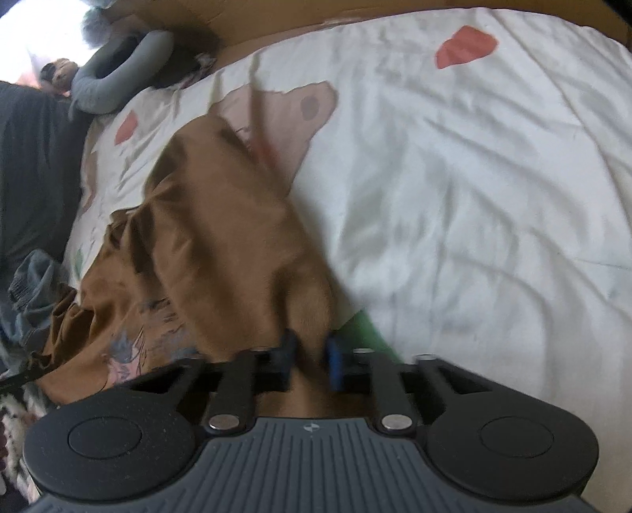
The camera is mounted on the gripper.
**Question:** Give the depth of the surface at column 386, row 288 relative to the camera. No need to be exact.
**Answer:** ~17 cm

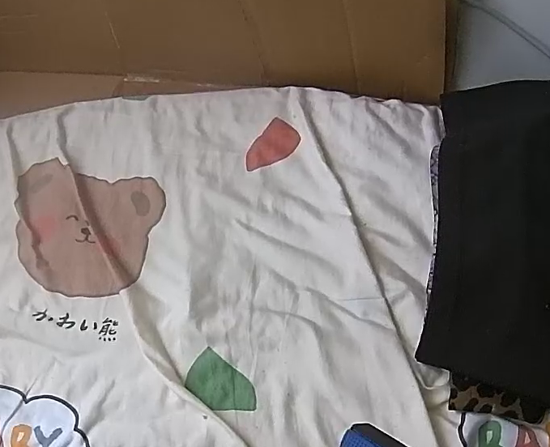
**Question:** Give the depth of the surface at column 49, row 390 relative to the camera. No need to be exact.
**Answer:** ~57 cm

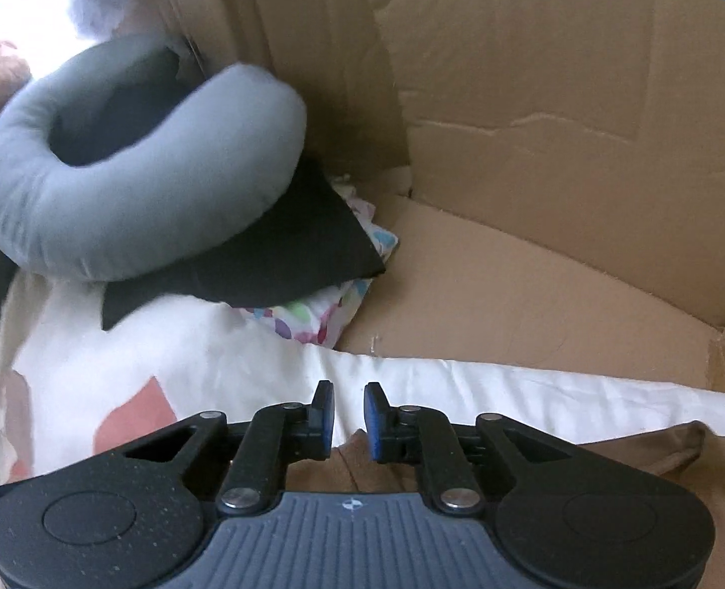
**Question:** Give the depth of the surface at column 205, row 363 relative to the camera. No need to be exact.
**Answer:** ~19 cm

